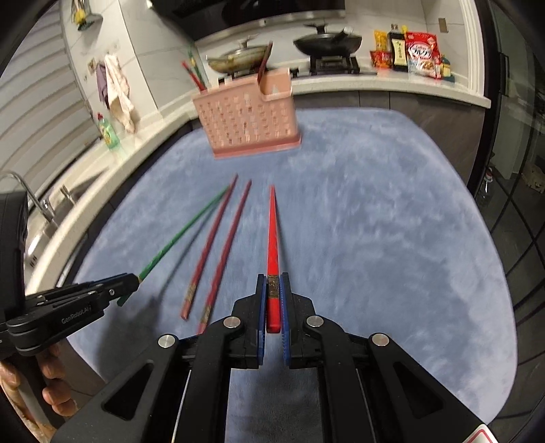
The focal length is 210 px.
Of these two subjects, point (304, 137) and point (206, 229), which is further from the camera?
point (304, 137)

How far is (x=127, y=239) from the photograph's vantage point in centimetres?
30.7

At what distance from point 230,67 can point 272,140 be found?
693mm

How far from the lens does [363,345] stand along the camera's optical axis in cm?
6.6

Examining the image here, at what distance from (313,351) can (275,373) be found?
0.111 m

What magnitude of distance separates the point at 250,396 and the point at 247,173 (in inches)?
12.45

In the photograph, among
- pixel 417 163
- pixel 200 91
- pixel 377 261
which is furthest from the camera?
pixel 200 91

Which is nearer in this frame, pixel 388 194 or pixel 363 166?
pixel 388 194

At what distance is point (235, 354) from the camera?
0.208ft

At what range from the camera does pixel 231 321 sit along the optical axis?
0.076m

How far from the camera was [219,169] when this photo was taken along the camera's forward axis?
0.380 metres

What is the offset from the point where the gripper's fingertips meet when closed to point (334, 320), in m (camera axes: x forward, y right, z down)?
(0.036, 0.051, 0.042)

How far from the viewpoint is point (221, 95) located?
1.025 ft

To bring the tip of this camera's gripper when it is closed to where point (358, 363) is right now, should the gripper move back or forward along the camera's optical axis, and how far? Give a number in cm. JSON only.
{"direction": "back", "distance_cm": 7.0}

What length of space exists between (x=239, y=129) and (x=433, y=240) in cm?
36.1

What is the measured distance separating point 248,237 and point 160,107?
88.4 centimetres

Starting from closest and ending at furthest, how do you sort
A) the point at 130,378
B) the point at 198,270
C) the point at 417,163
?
the point at 130,378
the point at 198,270
the point at 417,163

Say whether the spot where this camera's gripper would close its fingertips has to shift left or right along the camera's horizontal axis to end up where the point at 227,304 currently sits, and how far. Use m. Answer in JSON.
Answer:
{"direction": "left", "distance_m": 0.047}

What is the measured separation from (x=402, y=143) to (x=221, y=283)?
1.265ft

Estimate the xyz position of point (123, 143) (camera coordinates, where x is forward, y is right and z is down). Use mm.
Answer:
(757, -720, -410)

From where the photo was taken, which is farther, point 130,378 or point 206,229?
point 206,229

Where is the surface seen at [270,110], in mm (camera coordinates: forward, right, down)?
(329, -6, -208)

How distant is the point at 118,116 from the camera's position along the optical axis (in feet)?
2.260

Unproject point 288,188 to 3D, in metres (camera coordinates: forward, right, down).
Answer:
(0.295, 0.021, -0.057)

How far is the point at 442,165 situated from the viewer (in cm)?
26.2

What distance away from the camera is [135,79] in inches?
23.52

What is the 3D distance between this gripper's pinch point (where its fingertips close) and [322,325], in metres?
0.059
